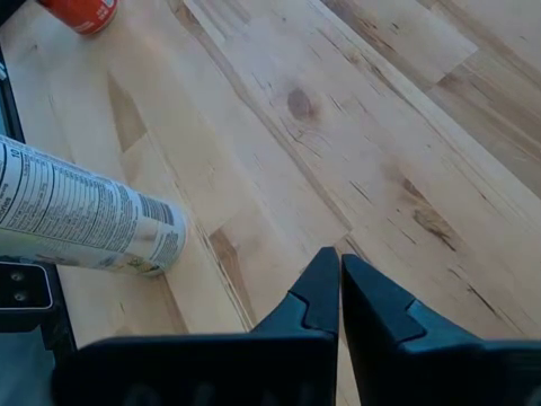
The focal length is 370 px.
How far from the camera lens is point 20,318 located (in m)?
0.292

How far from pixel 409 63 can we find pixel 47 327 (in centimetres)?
34.3

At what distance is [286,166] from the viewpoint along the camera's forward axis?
0.259 metres

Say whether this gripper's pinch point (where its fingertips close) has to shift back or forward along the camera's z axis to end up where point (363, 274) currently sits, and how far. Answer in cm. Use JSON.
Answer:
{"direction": "back", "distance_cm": 2.2}

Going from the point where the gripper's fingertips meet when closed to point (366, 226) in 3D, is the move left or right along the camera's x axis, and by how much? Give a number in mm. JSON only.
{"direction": "right", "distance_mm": 36}

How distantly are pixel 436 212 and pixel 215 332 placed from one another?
0.160 meters

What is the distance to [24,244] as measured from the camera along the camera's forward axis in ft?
0.638

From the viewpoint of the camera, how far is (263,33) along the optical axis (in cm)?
30.8

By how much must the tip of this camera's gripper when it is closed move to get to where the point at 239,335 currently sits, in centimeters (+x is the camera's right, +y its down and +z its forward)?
(-2.6, -0.4, -6.8)

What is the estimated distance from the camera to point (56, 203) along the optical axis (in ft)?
0.653

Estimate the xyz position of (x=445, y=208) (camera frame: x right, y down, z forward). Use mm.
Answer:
(100, 3, 200)

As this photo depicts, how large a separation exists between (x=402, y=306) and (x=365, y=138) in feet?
0.599

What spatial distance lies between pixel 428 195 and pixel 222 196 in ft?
0.479

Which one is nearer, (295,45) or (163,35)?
(295,45)

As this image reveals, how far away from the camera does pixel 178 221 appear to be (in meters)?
0.277

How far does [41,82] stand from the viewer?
1.468ft

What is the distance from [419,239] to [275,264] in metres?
0.092

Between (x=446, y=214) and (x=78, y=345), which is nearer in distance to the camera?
(x=446, y=214)

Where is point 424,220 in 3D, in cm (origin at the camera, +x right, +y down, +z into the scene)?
(8.9, 1.0, 20.3)

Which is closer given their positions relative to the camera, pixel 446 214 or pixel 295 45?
pixel 446 214

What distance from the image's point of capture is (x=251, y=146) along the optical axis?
0.915 feet

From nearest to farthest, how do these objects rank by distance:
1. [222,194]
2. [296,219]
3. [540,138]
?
[540,138] → [296,219] → [222,194]

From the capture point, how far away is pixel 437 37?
0.232 metres

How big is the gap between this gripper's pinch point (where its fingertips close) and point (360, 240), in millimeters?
116

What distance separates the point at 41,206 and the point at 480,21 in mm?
276

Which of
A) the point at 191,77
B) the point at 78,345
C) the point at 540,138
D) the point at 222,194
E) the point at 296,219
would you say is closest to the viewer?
the point at 540,138

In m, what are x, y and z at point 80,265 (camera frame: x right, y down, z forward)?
(-0.113, 0.037, 0.232)
